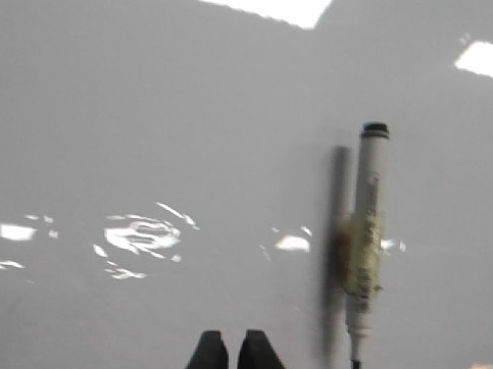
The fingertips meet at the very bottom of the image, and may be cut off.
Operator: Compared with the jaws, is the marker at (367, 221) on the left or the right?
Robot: right
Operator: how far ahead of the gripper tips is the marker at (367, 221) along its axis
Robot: 5.9in
